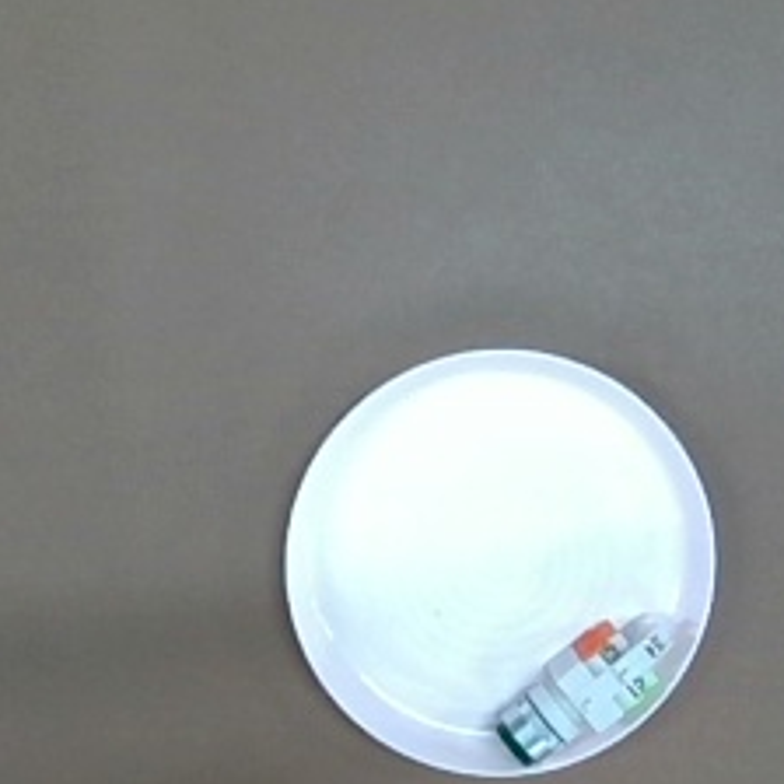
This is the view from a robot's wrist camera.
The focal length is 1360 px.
will need to grip the pale plate seen at <502, 502>, how wide is it
(Unit: m) Round it. Answer: Close to 0.18 m.
So how far away from us is the pale plate seen at <502, 502> in this picture in m? Round it. Answer: Its depth is about 0.59 m.
